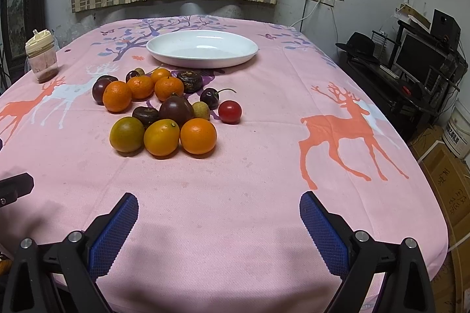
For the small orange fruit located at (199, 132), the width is 3.7 cm.
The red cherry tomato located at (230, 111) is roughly 2.9 cm across.
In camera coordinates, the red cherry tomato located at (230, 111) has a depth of 24.6 cm.
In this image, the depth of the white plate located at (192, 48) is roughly 47.6 cm.
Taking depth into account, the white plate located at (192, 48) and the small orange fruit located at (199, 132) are 35.9 cm apart.
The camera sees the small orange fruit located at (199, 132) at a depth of 19.9 cm.
